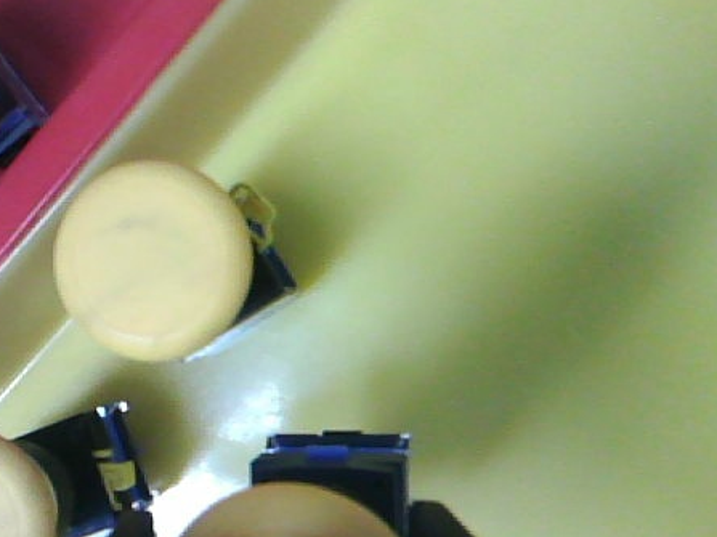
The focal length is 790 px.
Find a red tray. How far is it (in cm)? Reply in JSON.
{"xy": [50, 26], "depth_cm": 22.9}
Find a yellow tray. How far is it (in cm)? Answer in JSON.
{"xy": [531, 188], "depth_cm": 21.4}
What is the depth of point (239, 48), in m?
0.207
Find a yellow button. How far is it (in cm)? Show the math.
Pixel: (153, 247)
Endpoints: (83, 189), (224, 329)
Size in the image = sqrt((224 - 83)^2 + (329 - 189)^2) = 199 px
Actual size: about 3.8 cm
Distance = focal length * actual size / size in the image = 790 * 3.8 / 199 = 15.1 cm
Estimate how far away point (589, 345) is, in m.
0.213
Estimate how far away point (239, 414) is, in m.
0.225
